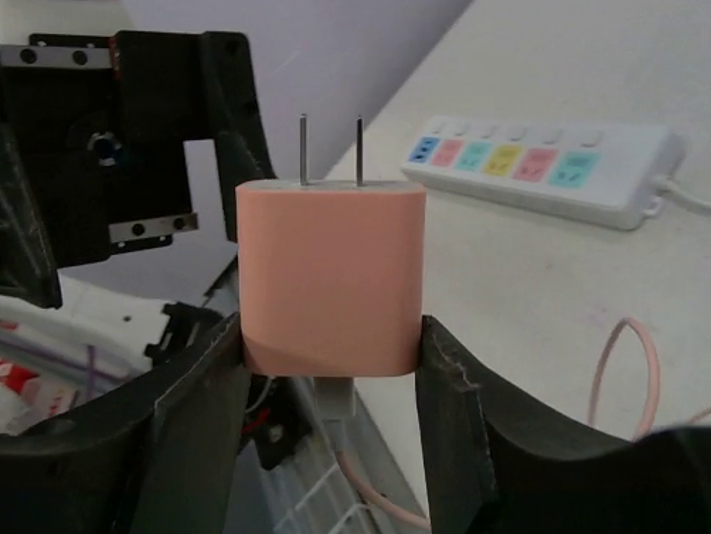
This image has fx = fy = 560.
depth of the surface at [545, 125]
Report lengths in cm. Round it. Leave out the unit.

50

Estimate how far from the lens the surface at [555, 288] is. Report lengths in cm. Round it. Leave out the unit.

44

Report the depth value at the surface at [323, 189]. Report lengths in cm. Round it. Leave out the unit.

12

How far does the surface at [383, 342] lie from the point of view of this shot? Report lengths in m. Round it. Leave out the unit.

0.13

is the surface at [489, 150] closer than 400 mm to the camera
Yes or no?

No

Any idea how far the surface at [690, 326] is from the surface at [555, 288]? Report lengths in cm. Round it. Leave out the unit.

11

